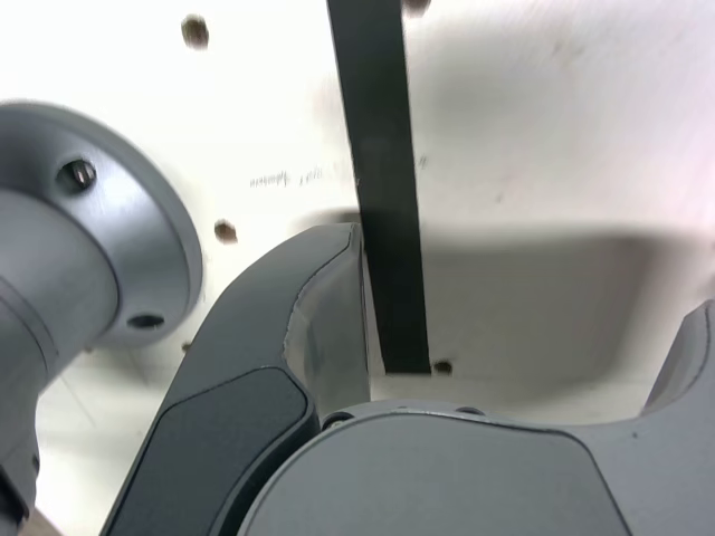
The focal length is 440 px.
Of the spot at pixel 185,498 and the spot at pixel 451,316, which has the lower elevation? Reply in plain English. The one that's lower is the spot at pixel 451,316.
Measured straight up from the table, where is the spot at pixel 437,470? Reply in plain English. Relative to the table, the height of the spot at pixel 437,470 is 10.3 cm.
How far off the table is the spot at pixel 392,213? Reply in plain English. Relative to the table, the height of the spot at pixel 392,213 is 0.0 cm.
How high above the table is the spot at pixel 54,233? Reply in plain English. Measured up from the table, the spot at pixel 54,233 is at 2.9 cm.
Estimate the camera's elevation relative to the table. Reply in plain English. The camera is 13.6 cm above the table.
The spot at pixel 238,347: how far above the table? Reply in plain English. Measured up from the table, the spot at pixel 238,347 is at 8.1 cm.
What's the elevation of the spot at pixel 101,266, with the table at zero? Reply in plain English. The spot at pixel 101,266 is 2.5 cm above the table.
